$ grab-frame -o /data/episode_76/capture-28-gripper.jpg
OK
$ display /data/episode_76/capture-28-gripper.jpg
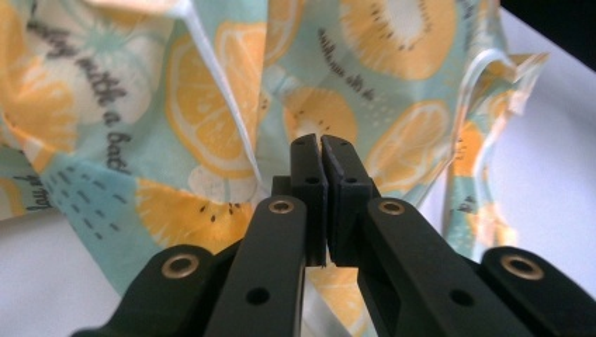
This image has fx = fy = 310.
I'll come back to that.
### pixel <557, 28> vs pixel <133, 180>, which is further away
Of the two, pixel <557, 28> and pixel <133, 180>, the farther is pixel <557, 28>.

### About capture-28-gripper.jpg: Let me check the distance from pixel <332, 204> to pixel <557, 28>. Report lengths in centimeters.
Going straight from pixel <332, 204> to pixel <557, 28> covers 38.1 cm.

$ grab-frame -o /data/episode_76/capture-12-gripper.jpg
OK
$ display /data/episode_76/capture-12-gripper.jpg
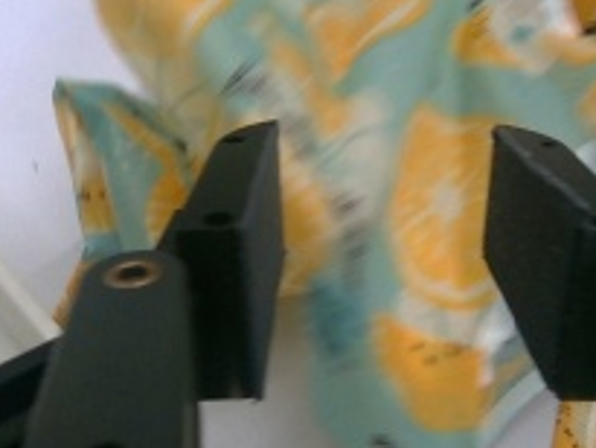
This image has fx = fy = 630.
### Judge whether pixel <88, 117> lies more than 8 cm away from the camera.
Yes

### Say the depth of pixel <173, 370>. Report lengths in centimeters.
In camera coordinates, pixel <173, 370> has a depth of 6.4 cm.

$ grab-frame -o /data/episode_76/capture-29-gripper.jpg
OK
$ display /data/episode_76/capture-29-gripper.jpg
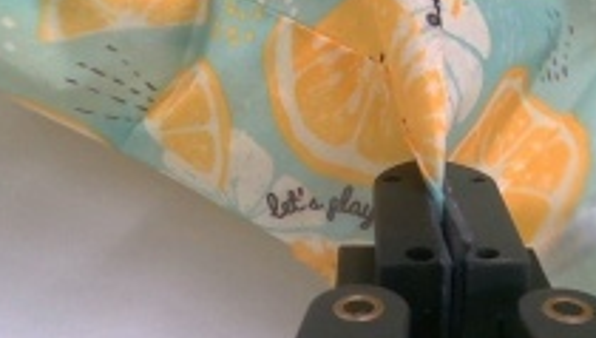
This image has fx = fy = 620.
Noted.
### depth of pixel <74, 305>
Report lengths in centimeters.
Seen from the camera, pixel <74, 305> lies at a depth of 16.7 cm.

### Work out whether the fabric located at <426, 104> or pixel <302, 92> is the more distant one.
Between the fabric located at <426, 104> and pixel <302, 92>, the more distant from the lens is pixel <302, 92>.

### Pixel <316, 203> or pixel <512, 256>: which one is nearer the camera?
In the depth comparison of pixel <316, 203> and pixel <512, 256>, the closer one is pixel <512, 256>.

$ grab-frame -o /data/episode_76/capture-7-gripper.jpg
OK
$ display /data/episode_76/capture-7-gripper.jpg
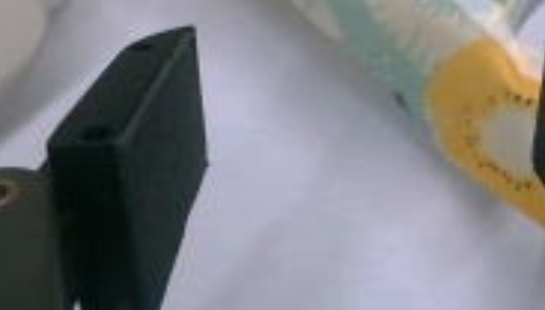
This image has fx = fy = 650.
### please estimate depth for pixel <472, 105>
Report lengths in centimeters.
The photo places pixel <472, 105> at a depth of 14.8 cm.

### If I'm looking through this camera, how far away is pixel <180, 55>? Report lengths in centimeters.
Seen from the camera, pixel <180, 55> lies at a depth of 9.7 cm.

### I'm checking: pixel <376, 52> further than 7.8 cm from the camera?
Yes

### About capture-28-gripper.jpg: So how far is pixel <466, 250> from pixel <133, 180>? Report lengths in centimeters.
Measured point to point, pixel <466, 250> and pixel <133, 180> are 14.4 cm apart.

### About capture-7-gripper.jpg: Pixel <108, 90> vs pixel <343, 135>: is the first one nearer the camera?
Yes

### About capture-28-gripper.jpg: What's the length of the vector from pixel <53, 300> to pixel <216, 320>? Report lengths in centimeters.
A string stretched from pixel <53, 300> to pixel <216, 320> would measure 8.4 cm.

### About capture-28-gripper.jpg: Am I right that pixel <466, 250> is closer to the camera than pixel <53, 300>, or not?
No

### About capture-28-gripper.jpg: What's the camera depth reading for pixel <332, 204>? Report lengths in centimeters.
The z-distance from the camera to pixel <332, 204> is 8.7 cm.

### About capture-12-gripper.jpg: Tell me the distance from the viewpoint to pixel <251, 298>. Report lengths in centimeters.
The depth of pixel <251, 298> is 8.4 cm.

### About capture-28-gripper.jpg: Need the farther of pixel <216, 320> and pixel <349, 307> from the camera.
Checking pixel <216, 320> against pixel <349, 307>, the farther from the camera turns out to be pixel <349, 307>.

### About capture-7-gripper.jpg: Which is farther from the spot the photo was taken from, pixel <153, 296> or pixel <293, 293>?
Of pixel <153, 296> and pixel <293, 293>, the camera is farther from pixel <293, 293>.

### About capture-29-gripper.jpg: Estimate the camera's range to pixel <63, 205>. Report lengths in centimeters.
The camera is separated from pixel <63, 205> by 18.4 cm.

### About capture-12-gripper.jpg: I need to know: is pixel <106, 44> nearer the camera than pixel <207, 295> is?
No

